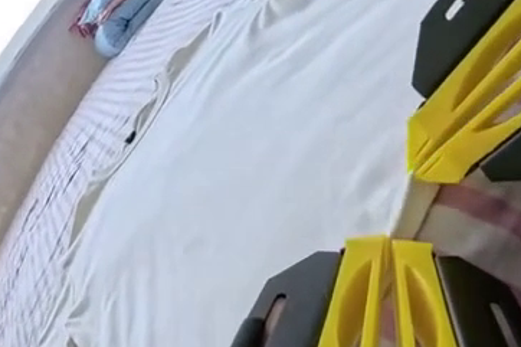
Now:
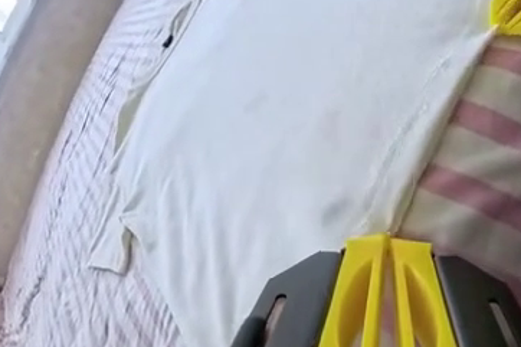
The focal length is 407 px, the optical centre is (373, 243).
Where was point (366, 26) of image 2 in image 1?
[302, 187]
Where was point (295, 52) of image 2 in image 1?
[236, 197]
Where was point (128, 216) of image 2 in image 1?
[74, 324]
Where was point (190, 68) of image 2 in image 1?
[145, 178]
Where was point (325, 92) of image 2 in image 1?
[257, 257]
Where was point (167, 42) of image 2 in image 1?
[130, 138]
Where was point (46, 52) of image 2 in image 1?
[23, 111]
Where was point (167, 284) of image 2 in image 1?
out of view
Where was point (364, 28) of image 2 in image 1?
[300, 189]
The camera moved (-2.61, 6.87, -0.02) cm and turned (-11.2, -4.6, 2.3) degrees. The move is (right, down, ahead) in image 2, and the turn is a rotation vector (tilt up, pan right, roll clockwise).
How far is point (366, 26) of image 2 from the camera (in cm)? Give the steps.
Same point in image 1: (302, 187)
Lens distortion: too large to triangulate
Depth ≈ 28.4 cm
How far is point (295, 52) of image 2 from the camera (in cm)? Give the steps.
Same point in image 1: (236, 197)
Lens distortion: too large to triangulate
Depth ≈ 34.1 cm
